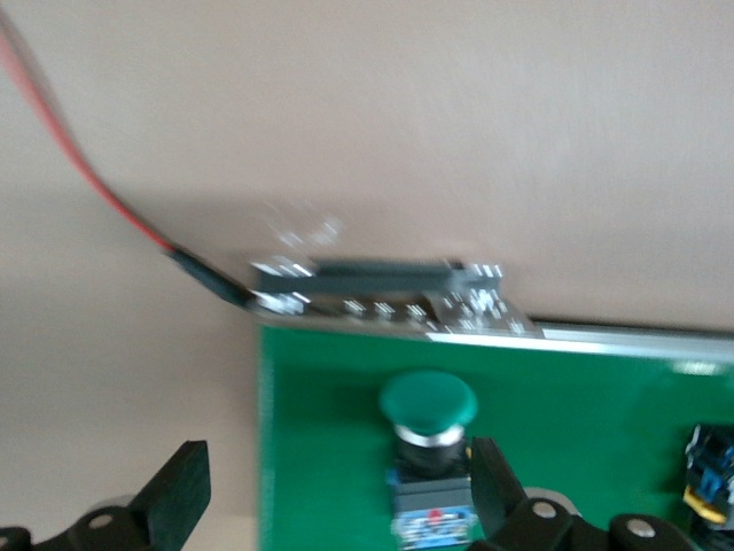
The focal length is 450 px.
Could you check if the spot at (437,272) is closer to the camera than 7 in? no
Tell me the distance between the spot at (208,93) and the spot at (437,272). about 6.1 in
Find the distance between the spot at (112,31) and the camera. about 9.0 in
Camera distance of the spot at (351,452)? about 8.7 in
